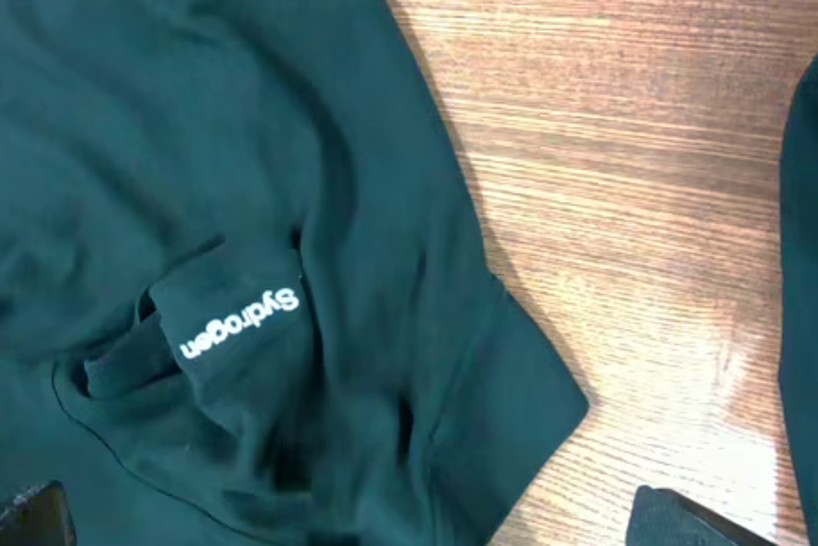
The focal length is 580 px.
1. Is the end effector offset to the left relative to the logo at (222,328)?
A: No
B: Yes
A
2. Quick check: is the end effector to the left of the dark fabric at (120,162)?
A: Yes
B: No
B
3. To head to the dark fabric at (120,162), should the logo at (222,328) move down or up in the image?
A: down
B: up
B
